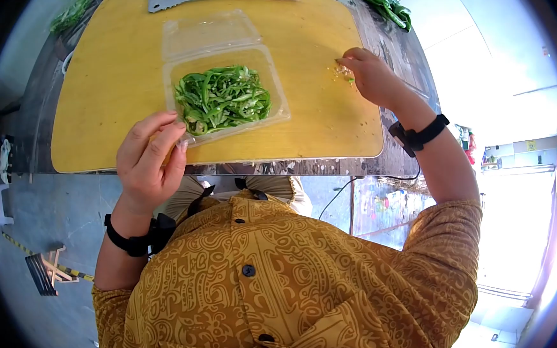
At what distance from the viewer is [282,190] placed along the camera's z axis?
19.97 inches

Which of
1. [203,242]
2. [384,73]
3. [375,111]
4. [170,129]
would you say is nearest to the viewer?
[170,129]

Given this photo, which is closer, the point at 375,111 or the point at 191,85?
the point at 191,85

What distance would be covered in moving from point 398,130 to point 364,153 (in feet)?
0.26

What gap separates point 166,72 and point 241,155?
14.3cm

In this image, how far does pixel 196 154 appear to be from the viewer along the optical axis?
228 mm

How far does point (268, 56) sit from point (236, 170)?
0.15 metres

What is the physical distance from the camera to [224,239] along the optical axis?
0.20 metres

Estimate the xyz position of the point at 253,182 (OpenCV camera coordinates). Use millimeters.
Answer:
(-68, 23, 528)

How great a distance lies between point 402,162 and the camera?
0.37 meters

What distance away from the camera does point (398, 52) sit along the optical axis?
406mm

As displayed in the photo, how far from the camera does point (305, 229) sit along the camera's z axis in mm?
208

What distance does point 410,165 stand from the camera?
378 mm

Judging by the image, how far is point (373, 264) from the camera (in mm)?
175

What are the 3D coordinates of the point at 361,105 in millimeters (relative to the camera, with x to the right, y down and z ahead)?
(151, -123, 318)

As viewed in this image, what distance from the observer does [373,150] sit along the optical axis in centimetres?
32.5

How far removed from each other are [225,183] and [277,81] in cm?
80.5

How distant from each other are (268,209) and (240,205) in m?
0.04

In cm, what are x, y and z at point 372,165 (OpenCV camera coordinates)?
(17.4, -1.6, 33.4)

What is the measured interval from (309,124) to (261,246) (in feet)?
0.60

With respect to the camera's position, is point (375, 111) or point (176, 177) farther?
point (375, 111)

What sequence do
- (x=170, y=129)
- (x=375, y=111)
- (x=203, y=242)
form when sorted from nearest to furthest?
(x=170, y=129) < (x=203, y=242) < (x=375, y=111)

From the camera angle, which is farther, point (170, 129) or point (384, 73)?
point (384, 73)
